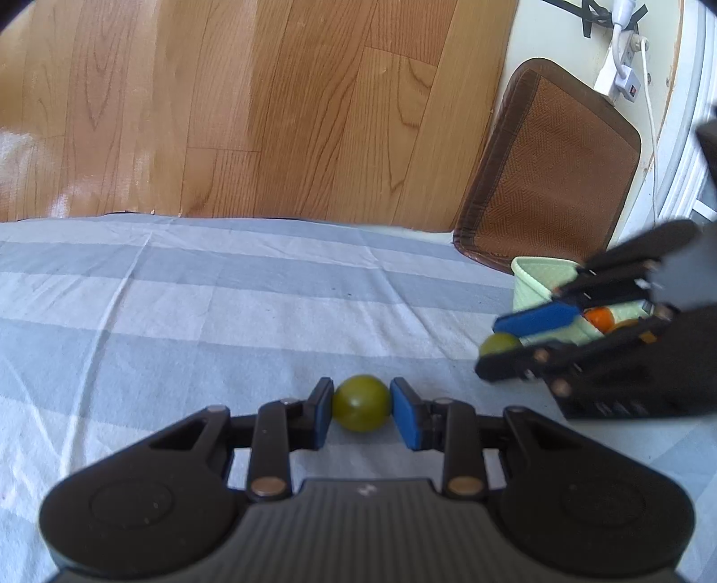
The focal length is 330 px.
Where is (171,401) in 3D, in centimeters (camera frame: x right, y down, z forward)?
(-9.4, 4.4, 13.6)

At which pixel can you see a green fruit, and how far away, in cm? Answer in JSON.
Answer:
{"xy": [361, 404], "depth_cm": 13.7}

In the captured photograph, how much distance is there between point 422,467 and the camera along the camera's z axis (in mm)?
144

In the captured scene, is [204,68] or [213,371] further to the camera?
[204,68]

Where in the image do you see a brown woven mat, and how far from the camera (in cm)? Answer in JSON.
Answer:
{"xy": [551, 180], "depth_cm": 42.1}

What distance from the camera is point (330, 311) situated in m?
0.232

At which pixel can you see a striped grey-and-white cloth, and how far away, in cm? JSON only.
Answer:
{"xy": [179, 323], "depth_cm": 18.0}

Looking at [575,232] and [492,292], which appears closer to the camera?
[492,292]

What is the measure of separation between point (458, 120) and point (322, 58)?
18.0cm

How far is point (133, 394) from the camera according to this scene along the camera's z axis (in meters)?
0.131

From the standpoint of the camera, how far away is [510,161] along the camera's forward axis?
38.9 cm

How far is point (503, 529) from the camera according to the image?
0.047 meters

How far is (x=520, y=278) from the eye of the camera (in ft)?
0.831

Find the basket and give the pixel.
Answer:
(538, 278)

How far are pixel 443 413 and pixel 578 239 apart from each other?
0.565 m

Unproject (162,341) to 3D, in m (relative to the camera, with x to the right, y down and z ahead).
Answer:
(-0.116, 0.019, 0.164)

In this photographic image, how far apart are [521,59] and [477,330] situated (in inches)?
14.63

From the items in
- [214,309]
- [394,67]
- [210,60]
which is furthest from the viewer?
[394,67]

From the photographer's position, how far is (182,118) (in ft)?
0.915

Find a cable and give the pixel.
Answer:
(616, 49)

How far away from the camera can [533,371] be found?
0.154 metres
